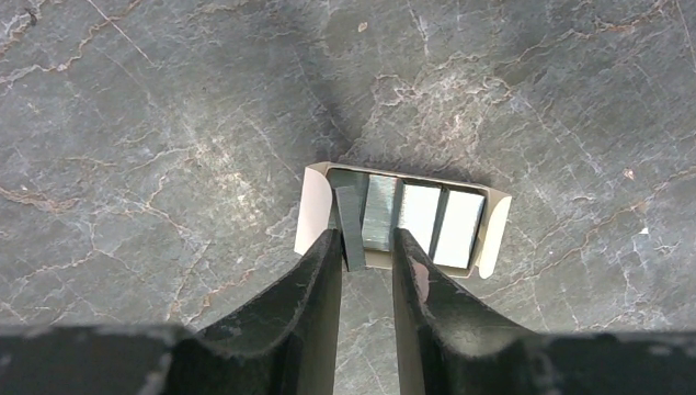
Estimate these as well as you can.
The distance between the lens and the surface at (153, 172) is 163 mm.
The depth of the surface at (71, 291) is 175 mm.
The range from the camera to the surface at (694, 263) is 177 mm.
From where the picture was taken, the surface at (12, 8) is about 147 mm away.
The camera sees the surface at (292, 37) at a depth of 150 mm.
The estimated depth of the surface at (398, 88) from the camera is 156 mm.
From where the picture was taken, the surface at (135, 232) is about 169 mm away.
